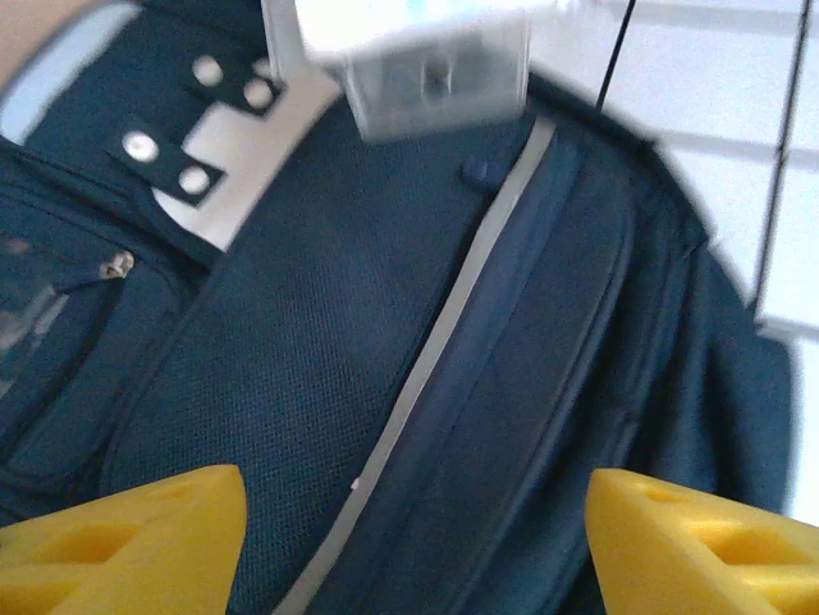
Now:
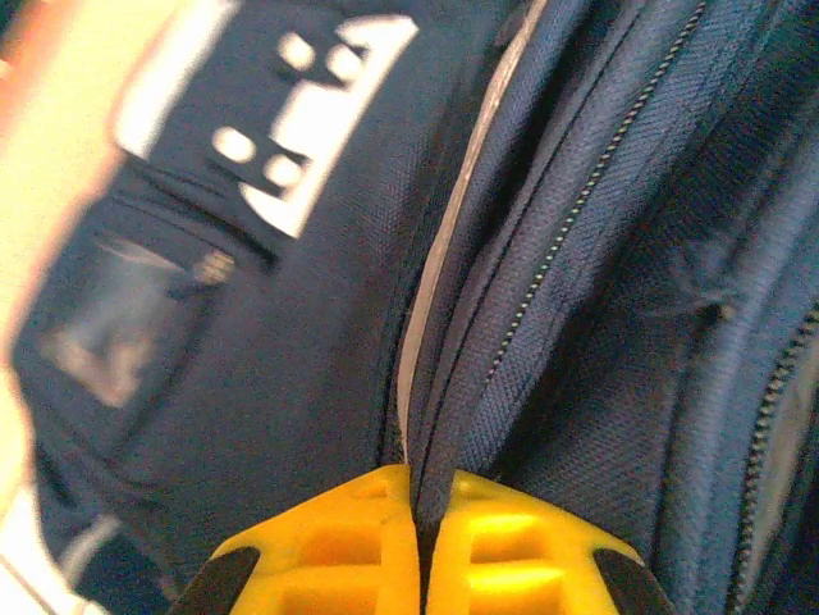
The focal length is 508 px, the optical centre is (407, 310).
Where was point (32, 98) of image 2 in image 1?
out of view
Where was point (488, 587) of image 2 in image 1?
on the gripper
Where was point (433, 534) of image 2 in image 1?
on the gripper
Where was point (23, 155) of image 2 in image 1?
out of view
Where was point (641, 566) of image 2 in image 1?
on the gripper
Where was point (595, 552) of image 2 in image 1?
on the gripper
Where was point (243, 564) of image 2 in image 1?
on the gripper
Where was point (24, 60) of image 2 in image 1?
out of view
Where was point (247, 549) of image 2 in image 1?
on the gripper
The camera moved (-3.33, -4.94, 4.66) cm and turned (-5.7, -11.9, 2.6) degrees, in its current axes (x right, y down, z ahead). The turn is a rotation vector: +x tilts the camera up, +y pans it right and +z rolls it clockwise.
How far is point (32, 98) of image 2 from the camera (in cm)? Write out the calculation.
Match in image 1: out of view, so can't triangulate
Depth by eye ≈ 33.0 cm
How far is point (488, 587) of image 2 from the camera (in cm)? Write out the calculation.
Match in image 1: it moves with the camera, so can't triangulate
Depth by eye ≈ 5.9 cm
